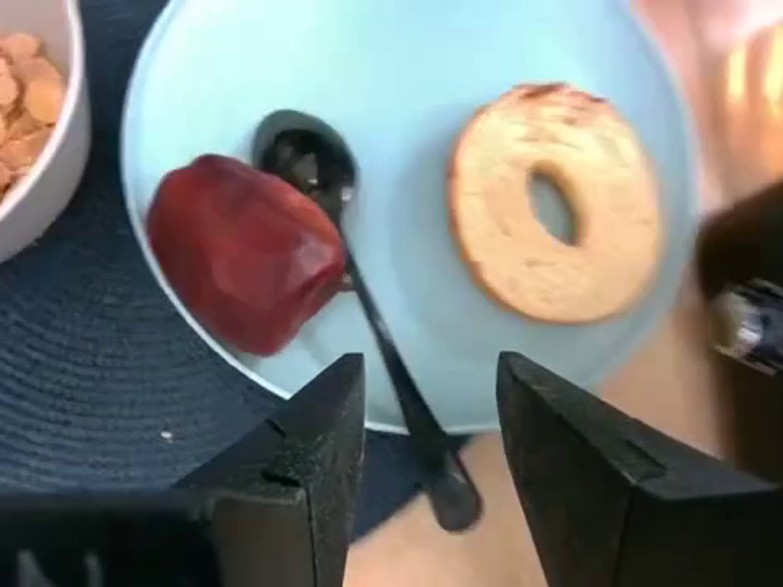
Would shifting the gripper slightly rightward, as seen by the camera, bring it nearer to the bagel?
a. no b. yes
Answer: b
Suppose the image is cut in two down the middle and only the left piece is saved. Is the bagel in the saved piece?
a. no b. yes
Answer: a
